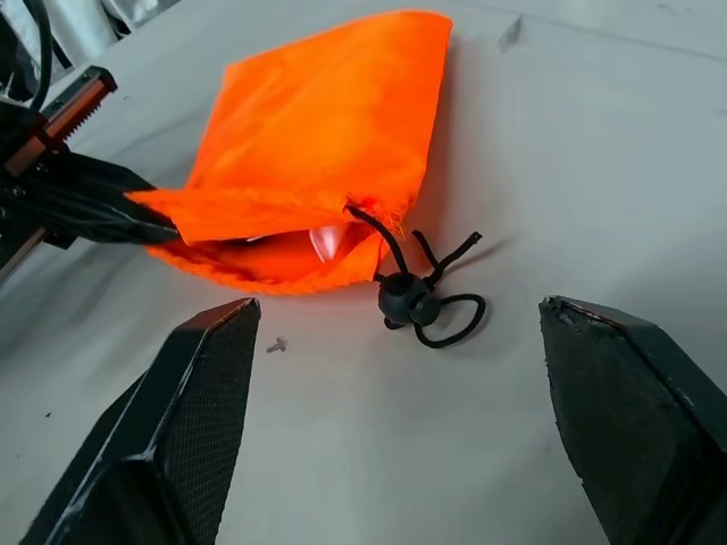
Tell me the distance from the viewpoint to the black drawstring toggle @ (403, 298). A rough figure will do.
0.14 m.
What distance separates point (484, 315) from the camera? A rough figure will do.
0.15 m.
How much distance separates the camera from point (454, 330)? A rough figure will do.
0.15 m.
